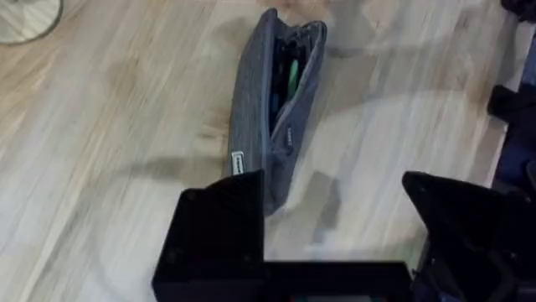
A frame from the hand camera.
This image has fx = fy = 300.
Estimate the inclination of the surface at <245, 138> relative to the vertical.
27 degrees.
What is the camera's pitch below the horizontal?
79 degrees.
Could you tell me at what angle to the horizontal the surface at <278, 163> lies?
57 degrees.
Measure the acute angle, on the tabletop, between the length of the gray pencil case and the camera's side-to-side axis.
80 degrees.
